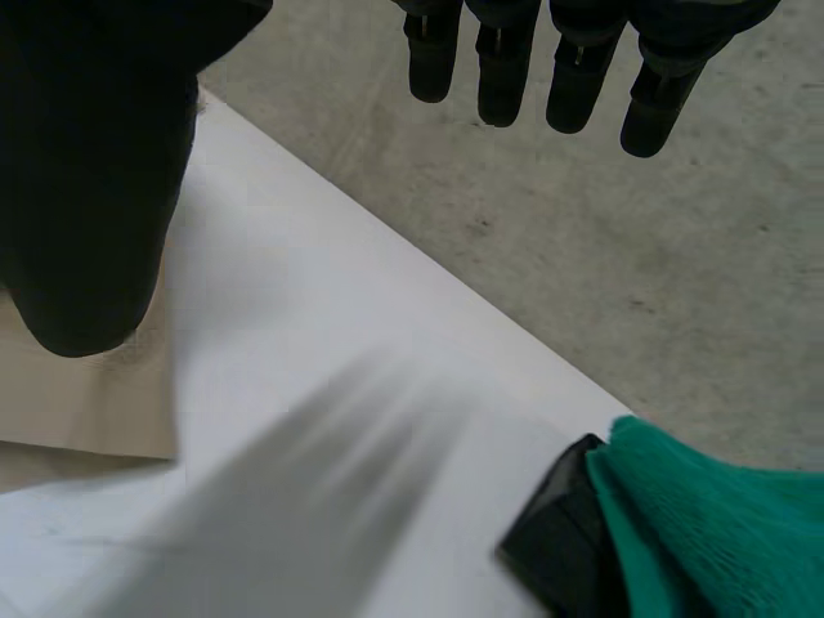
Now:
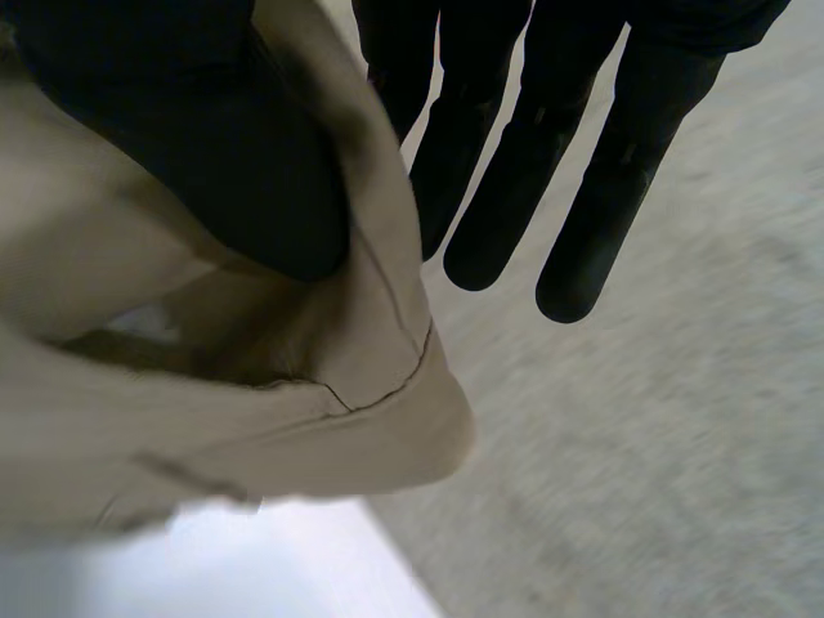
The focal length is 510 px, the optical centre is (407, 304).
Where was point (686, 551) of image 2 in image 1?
[793, 215]
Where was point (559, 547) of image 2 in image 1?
[655, 251]
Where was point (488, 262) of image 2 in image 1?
moved
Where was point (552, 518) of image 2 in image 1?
[644, 224]
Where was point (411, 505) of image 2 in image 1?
[494, 255]
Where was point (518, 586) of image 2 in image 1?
[617, 299]
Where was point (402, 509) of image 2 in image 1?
[485, 261]
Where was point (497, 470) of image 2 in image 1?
[577, 194]
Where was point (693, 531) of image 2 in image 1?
[799, 192]
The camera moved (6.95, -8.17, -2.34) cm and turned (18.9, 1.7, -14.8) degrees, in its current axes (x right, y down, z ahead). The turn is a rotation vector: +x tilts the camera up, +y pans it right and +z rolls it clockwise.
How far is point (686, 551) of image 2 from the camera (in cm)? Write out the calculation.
Same point in image 1: (793, 215)
Lens distortion: small
Corrected for the turn = (793, 215) rotated by (-18.9, -1.7, 14.8) degrees = (769, 484)
Disparity in x = 769 - 686 = 83 px
Pixels from centre = 769 - 407 = 362 px
Depth = (focal length * move right - pixels from centre * move ahead) / disparity = (510 * 6.95 - 362 * (-2.34)) / 83 = (3544.5 - (-847.08)) / 83 = 4391.58 / 83 = 52.9 cm
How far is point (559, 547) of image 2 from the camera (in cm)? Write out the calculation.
Same point in image 1: (655, 251)
Lens distortion: small
Corrected for the turn = (655, 251) rotated by (-18.9, -1.7, 14.8) degrees = (630, 485)
Disparity in x = 630 - 559 = 71 px
Pixels from centre = 630 - 407 = 223 px
Depth = (focal length * move right - pixels from centre * move ahead) / disparity = (510 * 6.95 - 223 * (-2.34)) / 71 = (3544.5 - (-521.82)) / 71 = 4066.32 / 71 = 57.3 cm
